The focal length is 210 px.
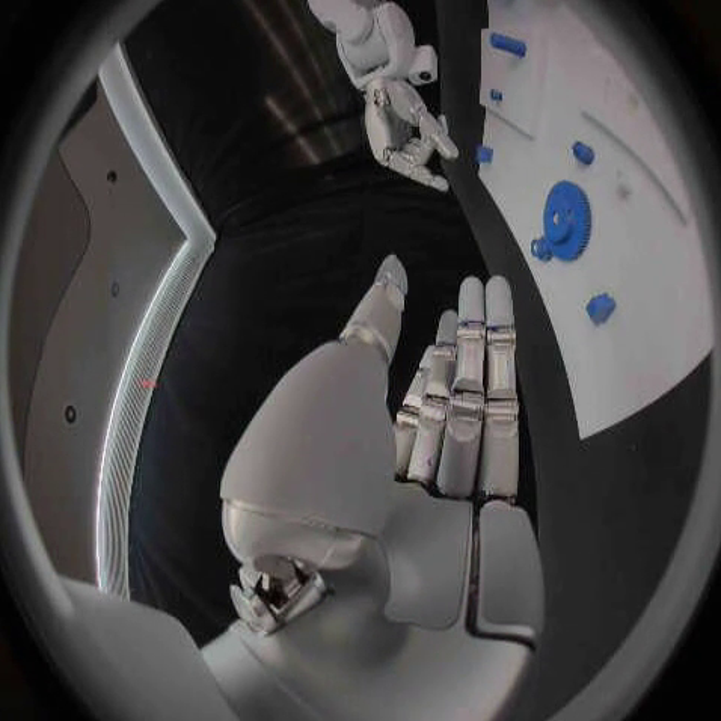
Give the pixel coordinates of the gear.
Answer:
[566, 220]

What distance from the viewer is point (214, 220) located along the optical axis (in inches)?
48.59

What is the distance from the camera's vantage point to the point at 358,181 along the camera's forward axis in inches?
47.57

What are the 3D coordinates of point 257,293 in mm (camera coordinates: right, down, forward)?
(-557, -290, 996)

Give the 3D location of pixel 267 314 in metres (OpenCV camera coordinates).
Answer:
(-0.447, -0.178, 0.914)

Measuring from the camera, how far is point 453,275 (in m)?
0.774

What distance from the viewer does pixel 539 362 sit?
7.83 inches

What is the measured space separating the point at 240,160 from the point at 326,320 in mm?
1173

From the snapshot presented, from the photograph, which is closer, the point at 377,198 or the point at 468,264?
the point at 468,264

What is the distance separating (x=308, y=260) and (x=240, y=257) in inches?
23.70

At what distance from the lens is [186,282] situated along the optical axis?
1.066 meters

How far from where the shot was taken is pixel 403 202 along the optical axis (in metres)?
1.054

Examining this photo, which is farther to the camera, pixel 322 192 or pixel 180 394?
pixel 322 192

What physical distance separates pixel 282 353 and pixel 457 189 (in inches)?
30.35

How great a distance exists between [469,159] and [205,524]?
1.221 m

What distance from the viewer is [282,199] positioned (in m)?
1.298

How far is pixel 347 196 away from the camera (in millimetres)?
1202
